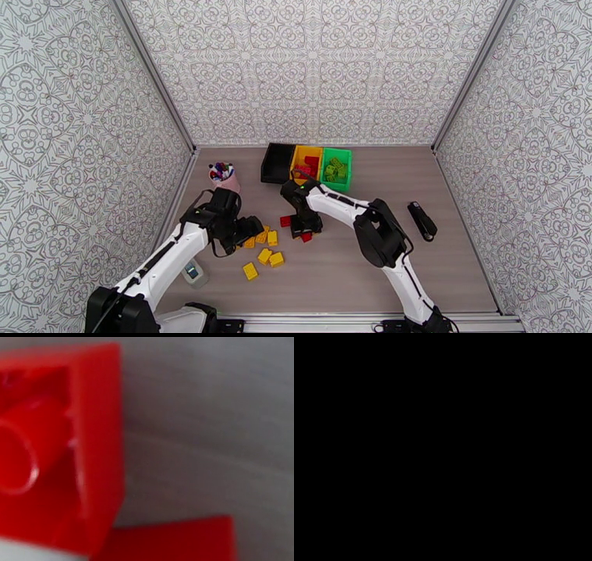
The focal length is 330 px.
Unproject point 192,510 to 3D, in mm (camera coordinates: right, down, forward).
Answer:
(10, 14, 72)

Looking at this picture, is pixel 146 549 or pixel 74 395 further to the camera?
pixel 146 549

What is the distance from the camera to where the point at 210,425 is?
0.209ft

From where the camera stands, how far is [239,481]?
0.067 meters

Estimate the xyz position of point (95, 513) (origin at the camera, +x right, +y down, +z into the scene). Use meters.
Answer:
(-0.008, 0.010, 0.052)

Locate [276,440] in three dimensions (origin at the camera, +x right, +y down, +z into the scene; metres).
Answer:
(0.025, -0.002, 0.062)

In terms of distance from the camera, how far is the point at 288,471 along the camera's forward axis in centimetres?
6.3

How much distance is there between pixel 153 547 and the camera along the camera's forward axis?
67 millimetres

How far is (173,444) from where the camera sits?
6.7 cm

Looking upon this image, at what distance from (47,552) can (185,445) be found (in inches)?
2.03

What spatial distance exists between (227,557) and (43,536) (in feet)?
0.112

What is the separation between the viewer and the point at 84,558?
0.085 m

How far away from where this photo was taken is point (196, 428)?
2.53 inches

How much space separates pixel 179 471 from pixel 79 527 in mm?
26

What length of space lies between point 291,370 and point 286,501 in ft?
0.093

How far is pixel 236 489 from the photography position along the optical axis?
68 millimetres

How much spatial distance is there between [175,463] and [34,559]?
54mm

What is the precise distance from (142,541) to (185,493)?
0.014 meters

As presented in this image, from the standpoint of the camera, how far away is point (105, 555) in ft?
0.224

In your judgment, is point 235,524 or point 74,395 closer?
point 74,395
